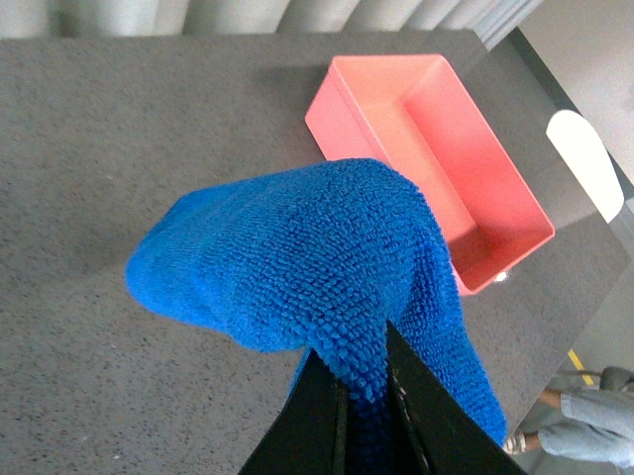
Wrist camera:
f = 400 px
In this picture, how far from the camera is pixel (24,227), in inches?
I'd estimate 13.4 inches.
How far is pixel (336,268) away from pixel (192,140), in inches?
Looks like 16.6 inches.
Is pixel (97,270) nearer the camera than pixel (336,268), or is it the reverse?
pixel (336,268)
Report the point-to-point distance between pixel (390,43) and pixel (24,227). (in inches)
About 27.4 inches.
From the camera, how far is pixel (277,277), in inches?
Close to 3.5 inches.
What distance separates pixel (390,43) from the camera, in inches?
The depth is 30.2 inches.
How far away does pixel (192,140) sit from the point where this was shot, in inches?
Roughly 18.1 inches from the viewpoint.
